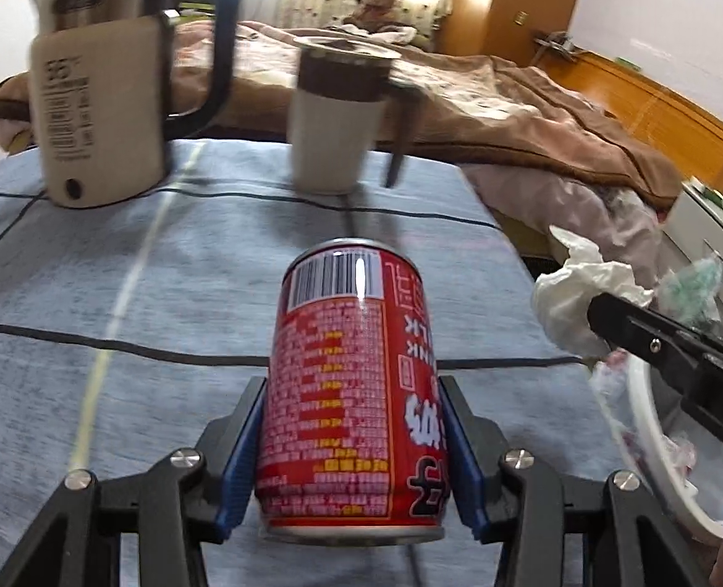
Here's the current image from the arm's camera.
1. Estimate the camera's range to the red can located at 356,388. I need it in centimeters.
About 8.8 centimeters.
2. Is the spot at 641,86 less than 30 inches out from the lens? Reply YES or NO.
NO.
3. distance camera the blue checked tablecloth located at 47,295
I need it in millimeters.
About 188 millimeters.
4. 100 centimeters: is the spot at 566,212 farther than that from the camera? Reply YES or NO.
NO.
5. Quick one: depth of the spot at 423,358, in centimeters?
About 10.1 centimeters.
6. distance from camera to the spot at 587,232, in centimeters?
About 78.3 centimeters.
